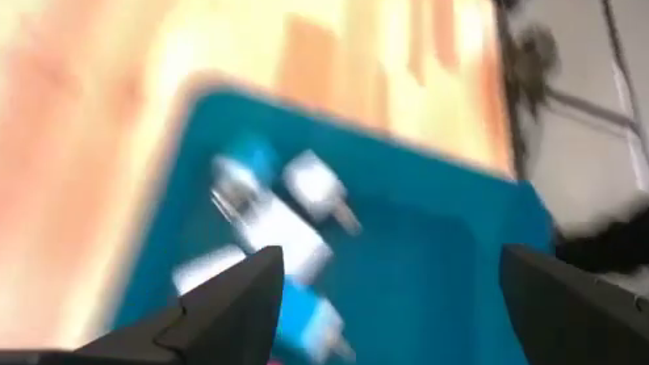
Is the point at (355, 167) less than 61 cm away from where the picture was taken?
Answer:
yes
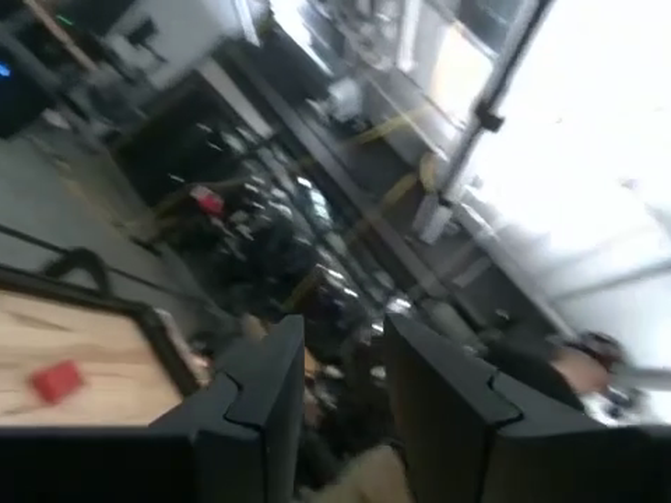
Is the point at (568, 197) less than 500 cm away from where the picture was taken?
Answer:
yes
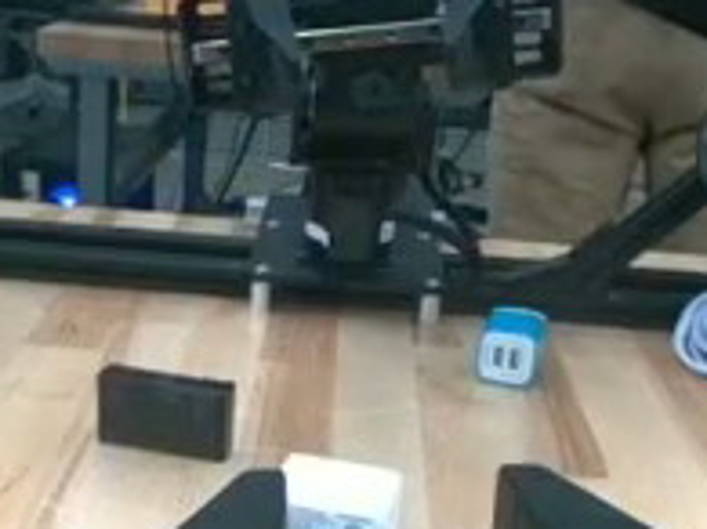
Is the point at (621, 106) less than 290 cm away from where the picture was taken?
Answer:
yes
